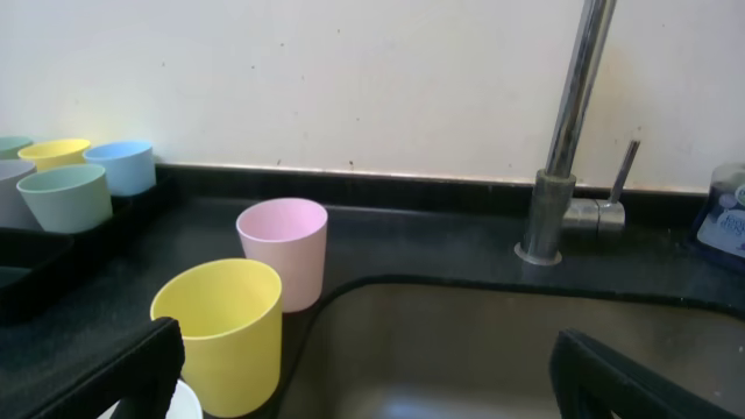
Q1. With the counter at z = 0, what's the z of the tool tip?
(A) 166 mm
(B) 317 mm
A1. (A) 166 mm

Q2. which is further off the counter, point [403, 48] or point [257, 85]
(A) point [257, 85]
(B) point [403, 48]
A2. (B) point [403, 48]

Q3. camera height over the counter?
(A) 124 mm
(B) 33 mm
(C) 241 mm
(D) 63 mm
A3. (C) 241 mm

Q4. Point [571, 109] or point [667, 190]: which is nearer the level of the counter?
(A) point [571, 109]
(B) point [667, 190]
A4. (B) point [667, 190]

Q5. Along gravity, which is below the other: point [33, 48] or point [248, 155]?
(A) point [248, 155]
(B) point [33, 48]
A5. (A) point [248, 155]

